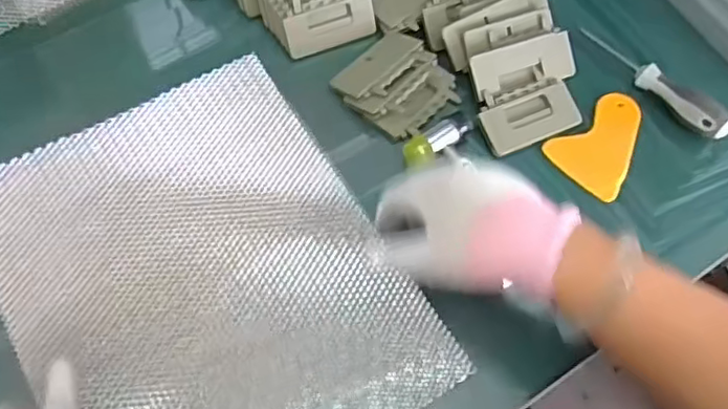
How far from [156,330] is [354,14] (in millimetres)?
325

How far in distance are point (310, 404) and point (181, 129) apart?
0.249 metres

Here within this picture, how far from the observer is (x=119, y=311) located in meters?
0.493

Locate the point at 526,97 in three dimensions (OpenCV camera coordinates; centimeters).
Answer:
(14.1, -9.4, 57.9)

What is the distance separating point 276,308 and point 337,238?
7.3 centimetres

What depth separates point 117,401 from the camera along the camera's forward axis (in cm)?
46.3

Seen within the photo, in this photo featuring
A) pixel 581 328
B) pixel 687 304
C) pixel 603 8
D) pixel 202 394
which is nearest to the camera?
pixel 687 304

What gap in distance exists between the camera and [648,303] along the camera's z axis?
14.86 inches

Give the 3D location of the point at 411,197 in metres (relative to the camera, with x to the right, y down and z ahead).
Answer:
(0.032, -0.005, 0.460)

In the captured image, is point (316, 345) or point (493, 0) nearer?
point (316, 345)

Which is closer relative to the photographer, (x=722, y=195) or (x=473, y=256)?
(x=473, y=256)

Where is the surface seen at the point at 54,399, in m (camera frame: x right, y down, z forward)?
(-0.199, 0.125, 0.422)

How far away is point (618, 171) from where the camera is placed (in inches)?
22.10

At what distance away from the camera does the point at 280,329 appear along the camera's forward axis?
499 millimetres

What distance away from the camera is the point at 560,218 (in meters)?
0.418

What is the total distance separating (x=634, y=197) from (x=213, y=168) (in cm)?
51.6

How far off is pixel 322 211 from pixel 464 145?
0.454 feet

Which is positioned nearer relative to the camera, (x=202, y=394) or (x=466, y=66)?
(x=202, y=394)

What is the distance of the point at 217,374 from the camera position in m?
0.483

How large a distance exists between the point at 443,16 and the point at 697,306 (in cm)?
34.5

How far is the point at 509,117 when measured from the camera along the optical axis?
57.1 cm

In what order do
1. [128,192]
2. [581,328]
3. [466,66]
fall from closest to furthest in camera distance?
[581,328]
[128,192]
[466,66]

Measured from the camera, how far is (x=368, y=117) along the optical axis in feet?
1.884
